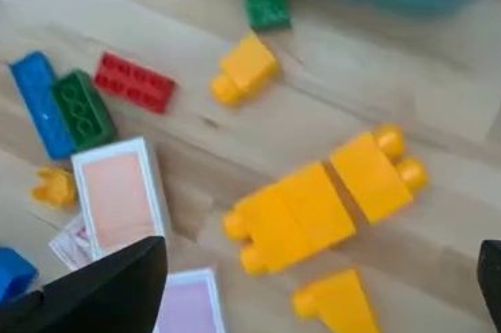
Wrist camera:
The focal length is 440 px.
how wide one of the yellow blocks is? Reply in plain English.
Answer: Something like 6.5 cm.
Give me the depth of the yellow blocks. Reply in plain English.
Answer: That's 34.3 cm.
